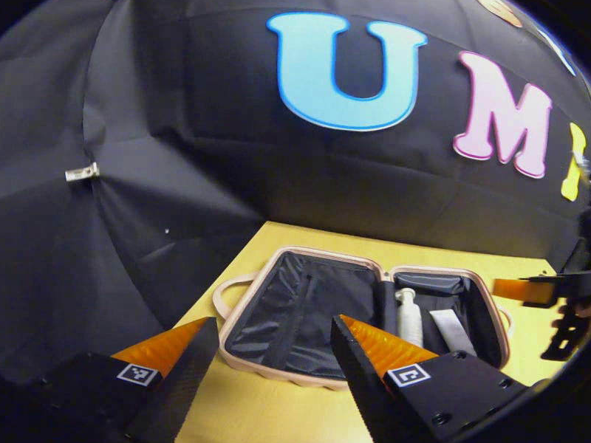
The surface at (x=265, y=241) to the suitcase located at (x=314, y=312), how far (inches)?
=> Approximately 11.4 inches.
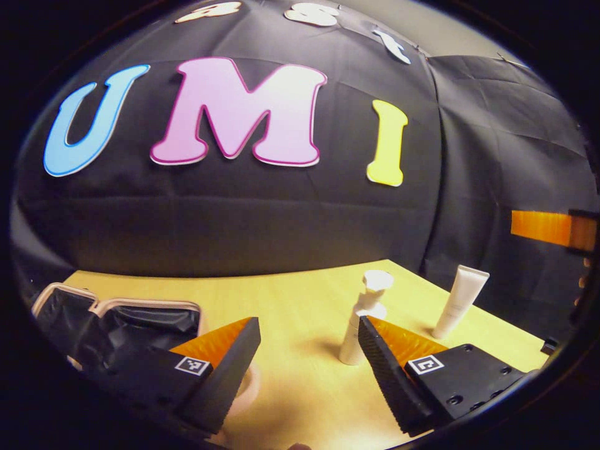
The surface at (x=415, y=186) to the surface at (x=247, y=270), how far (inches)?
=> Approximately 24.5 inches.
